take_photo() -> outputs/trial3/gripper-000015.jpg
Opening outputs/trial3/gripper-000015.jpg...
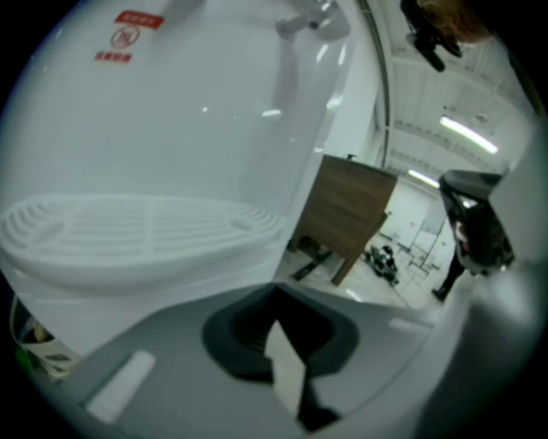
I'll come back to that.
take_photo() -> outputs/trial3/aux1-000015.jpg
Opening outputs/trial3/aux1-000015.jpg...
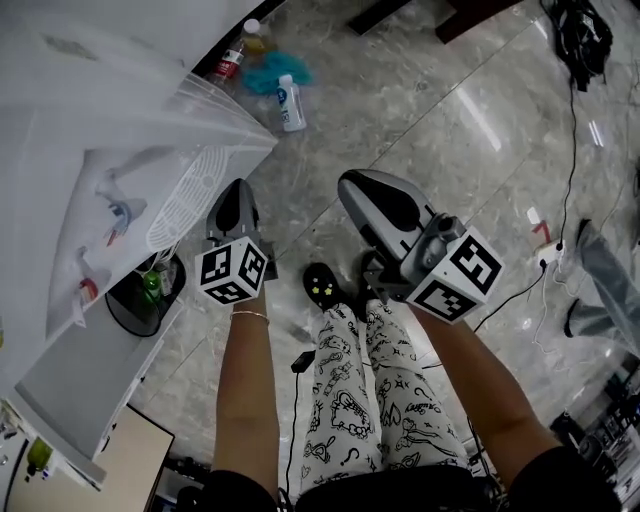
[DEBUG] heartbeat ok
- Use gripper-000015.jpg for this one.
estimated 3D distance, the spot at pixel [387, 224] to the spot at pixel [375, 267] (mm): 5153
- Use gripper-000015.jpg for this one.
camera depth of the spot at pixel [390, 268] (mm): 1131
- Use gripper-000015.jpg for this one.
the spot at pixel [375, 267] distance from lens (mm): 1160
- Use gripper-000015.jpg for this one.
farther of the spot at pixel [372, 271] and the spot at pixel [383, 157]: spot at pixel [383, 157]
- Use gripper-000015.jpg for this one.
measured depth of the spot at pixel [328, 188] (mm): 783
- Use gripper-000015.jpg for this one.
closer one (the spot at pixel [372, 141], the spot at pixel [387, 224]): spot at pixel [372, 141]
